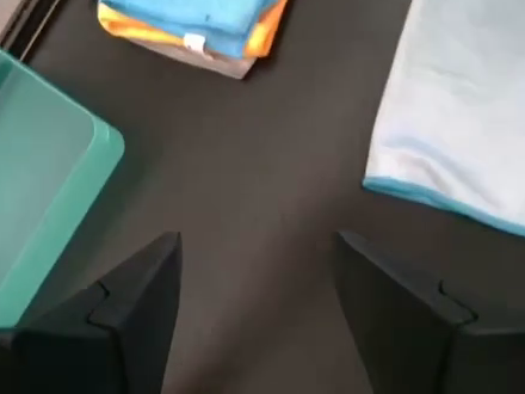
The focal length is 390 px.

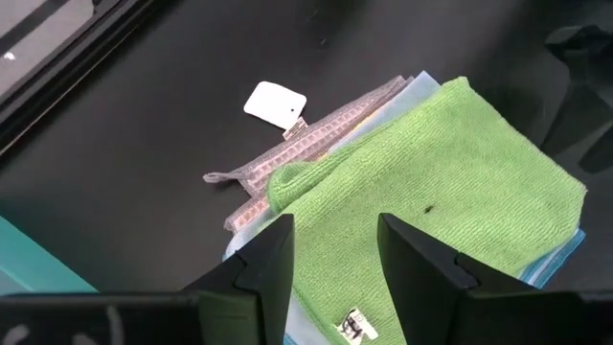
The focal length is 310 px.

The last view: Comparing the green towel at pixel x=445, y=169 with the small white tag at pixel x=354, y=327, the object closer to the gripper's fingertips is the small white tag.
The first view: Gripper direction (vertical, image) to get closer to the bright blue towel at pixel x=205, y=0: up.
